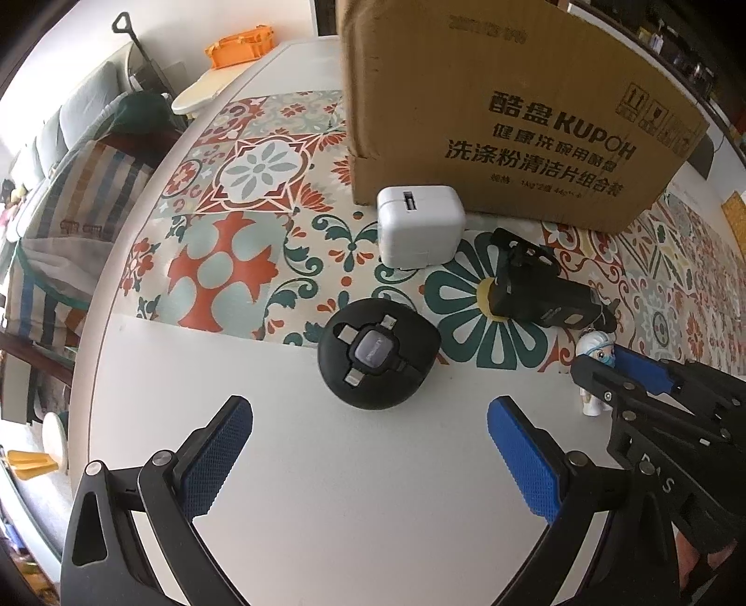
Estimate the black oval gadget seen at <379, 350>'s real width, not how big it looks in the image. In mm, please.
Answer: 53 millimeters
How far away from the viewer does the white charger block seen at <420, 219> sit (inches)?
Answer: 5.2 inches
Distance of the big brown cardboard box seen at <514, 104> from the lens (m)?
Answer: 0.095 meters
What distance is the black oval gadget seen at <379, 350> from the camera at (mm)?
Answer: 129 millimeters
